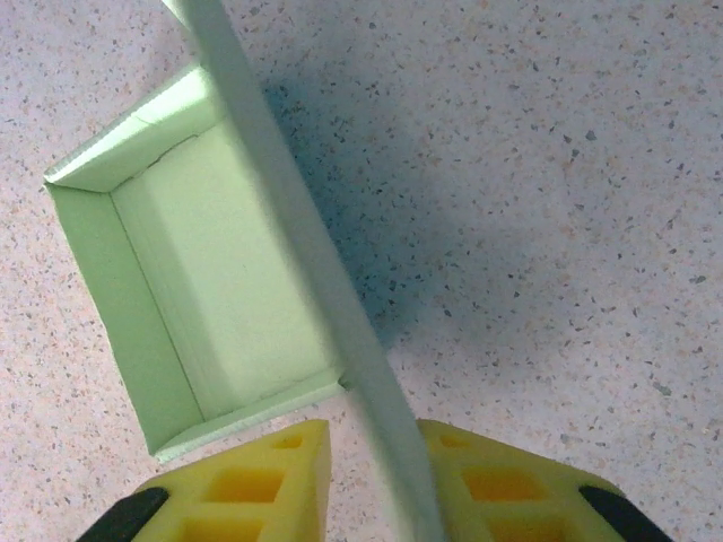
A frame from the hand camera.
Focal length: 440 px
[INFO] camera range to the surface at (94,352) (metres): 0.258
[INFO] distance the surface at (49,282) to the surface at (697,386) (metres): 0.340
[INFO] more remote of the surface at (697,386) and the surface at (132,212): surface at (132,212)
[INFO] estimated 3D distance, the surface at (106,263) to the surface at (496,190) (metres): 0.194
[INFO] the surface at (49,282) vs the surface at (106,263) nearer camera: surface at (106,263)
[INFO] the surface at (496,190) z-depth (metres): 0.194
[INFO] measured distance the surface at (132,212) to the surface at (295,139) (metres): 0.105
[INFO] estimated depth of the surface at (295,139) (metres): 0.218
